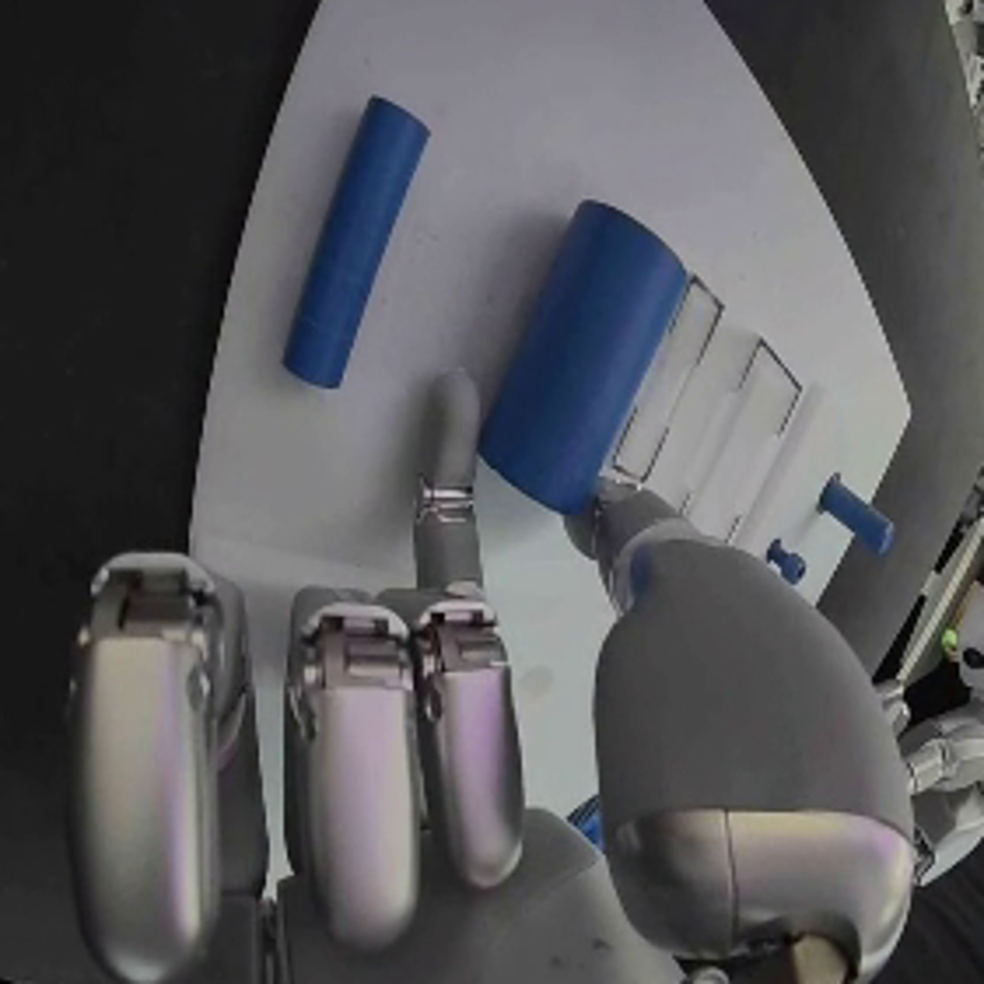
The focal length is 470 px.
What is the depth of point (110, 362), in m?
0.085
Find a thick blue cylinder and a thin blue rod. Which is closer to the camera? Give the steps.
Thick blue cylinder: at (579, 351), depth: about 10.9 cm
Thin blue rod: at (355, 239), depth: about 8.5 cm
Depths: 8.5 < 10.9
Closer: thin blue rod
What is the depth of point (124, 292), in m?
0.081
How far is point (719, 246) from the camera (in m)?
0.142
